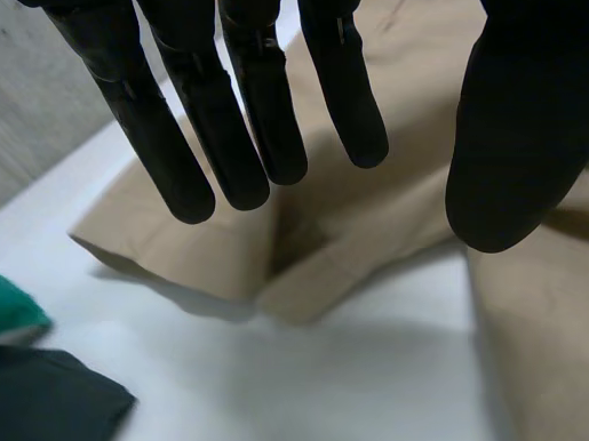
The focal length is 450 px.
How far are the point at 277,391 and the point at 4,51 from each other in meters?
0.58

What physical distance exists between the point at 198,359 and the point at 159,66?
601 mm

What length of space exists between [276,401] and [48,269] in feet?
0.87

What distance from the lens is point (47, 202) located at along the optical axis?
1.618 feet

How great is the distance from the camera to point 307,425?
0.504 ft

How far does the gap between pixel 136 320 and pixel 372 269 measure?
0.14 m

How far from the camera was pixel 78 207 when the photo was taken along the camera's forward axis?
432 mm

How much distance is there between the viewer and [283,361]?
0.18m

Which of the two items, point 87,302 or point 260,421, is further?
point 87,302

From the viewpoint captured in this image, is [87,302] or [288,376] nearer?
[288,376]

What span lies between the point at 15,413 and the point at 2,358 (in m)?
0.05

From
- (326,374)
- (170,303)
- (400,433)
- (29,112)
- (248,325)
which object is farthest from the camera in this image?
(29,112)

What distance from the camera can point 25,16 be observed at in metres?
0.58

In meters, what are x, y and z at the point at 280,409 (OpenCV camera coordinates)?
(-0.005, 0.070, 0.164)

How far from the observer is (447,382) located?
0.14m

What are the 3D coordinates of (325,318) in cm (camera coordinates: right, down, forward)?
(1.3, 4.1, 18.8)

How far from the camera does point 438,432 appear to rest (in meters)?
0.13

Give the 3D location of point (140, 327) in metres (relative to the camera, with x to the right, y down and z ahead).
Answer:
(-0.082, 0.057, 0.243)

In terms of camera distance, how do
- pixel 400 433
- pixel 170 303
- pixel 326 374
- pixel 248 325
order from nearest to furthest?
pixel 400 433
pixel 326 374
pixel 248 325
pixel 170 303

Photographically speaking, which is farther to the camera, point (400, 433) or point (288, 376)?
point (288, 376)

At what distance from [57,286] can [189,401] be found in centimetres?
18.9

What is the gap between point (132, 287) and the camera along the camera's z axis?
280 millimetres

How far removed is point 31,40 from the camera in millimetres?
583
